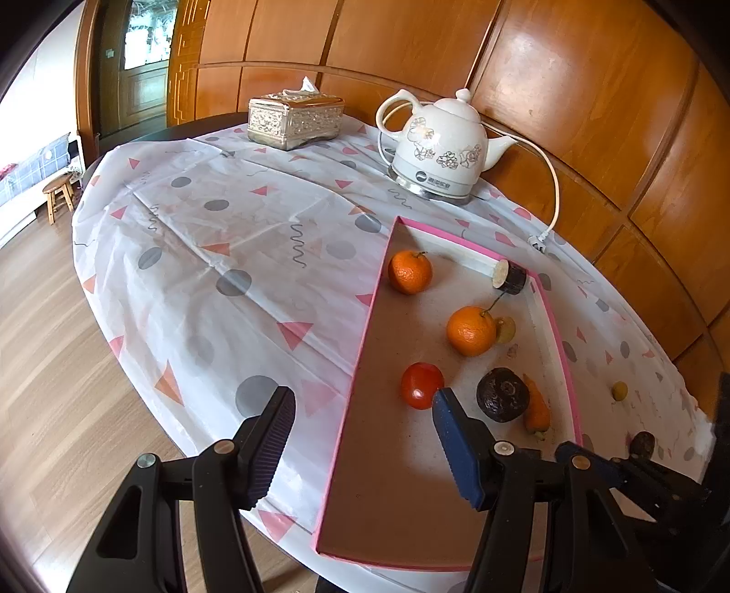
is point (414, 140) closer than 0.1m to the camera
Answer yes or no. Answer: No.
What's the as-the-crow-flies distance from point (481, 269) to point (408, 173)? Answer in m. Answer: 0.210m.
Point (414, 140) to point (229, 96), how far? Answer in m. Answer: 0.838m.
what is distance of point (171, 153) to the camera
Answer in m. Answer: 0.354m.
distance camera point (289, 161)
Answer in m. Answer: 0.391m.
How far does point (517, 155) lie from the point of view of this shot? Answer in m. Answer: 0.408m.
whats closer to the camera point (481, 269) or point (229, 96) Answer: Point (481, 269).
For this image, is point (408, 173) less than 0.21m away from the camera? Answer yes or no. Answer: No.
